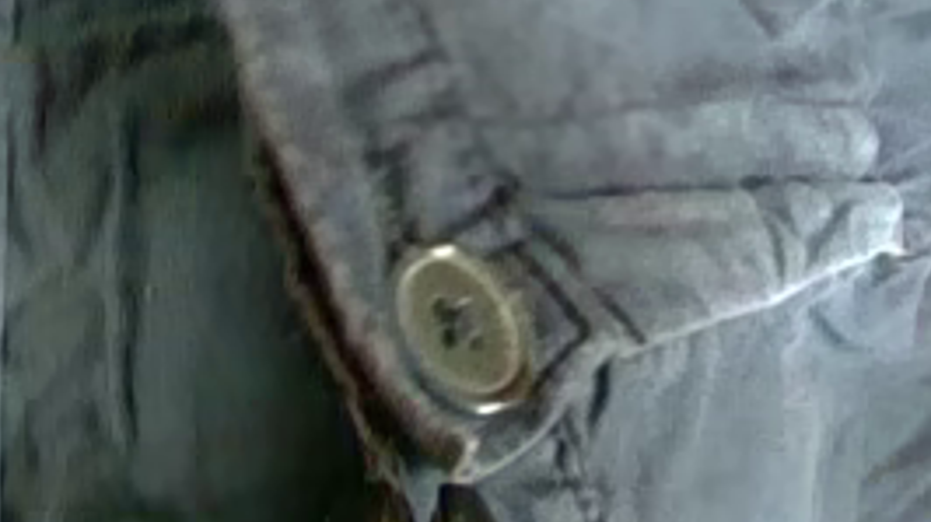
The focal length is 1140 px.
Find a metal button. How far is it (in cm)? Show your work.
Location: (463, 320)
Endpoints: (425, 250), (502, 403)
Apparent size = √((502 − 425)² + (403 − 250)²) = 171 px
Actual size ≈ 2.3 cm
Depth = focal length × actual size ÷ apparent size = 1140 × 2.3 ÷ 171 = 15.3 cm
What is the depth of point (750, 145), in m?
0.206
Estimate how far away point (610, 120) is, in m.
0.188
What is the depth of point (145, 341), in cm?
15.3
